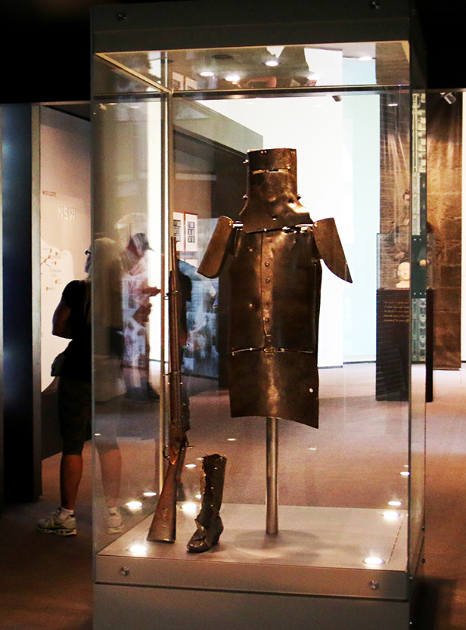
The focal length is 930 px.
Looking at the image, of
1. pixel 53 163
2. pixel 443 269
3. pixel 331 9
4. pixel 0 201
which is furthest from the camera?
pixel 443 269

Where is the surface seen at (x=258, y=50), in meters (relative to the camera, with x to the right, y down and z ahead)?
(0.09, -0.92, 3.25)

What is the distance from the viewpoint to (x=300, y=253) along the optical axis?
3381 mm

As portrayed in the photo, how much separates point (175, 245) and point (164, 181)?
11.0 inches

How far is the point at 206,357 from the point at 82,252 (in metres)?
3.56

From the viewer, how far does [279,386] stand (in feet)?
11.2

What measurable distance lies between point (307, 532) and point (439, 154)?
9.76 meters

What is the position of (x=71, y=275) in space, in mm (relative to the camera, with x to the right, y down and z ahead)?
(-1184, -288, 6801)

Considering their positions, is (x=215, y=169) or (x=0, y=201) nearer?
(x=215, y=169)

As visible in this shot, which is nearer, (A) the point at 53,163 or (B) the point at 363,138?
(B) the point at 363,138

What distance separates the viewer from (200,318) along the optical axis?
3571 millimetres

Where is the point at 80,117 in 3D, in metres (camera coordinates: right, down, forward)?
(-1.14, -1.48, 6.97)

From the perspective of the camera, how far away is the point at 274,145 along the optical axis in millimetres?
3522

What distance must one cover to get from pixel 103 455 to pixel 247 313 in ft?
2.43

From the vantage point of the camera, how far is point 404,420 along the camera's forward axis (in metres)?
3.17

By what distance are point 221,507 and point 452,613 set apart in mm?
983

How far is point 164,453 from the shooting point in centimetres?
352

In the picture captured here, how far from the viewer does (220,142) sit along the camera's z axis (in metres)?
3.60

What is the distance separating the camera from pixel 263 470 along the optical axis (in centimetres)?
365

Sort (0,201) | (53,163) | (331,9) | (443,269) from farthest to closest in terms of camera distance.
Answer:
(443,269)
(53,163)
(0,201)
(331,9)

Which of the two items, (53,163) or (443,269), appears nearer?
(53,163)

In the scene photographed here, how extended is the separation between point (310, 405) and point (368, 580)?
648mm

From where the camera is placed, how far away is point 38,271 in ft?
17.7
